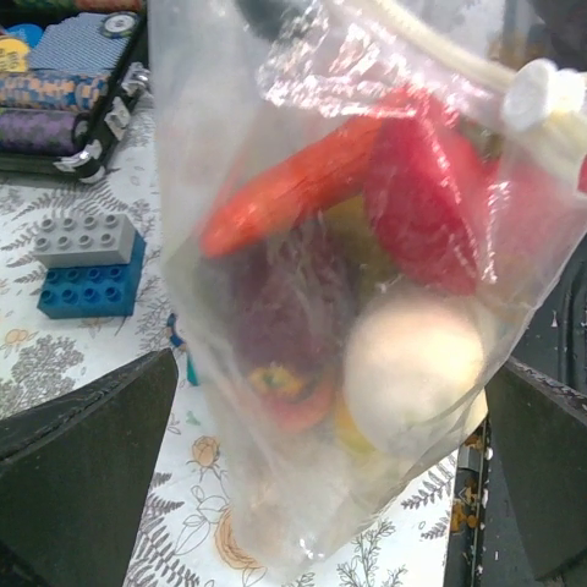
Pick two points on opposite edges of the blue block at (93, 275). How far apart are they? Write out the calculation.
True span ≈ 6.6 cm
Endpoints: (45, 278), (141, 274)
Span in pixels = √((141 - 45)² + (278 - 274)²) = 96 px
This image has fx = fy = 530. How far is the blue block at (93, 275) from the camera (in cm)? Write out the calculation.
Depth = focal length × true span / span in pixels = 530 × 6.6 / 96 = 36.4 cm
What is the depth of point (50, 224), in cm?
37.5
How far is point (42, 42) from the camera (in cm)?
49.9
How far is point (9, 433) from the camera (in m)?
0.087
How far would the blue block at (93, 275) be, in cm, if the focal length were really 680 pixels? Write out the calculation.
Depth = focal length × true span / span in pixels = 680 × 6.6 / 96 = 46.8 cm
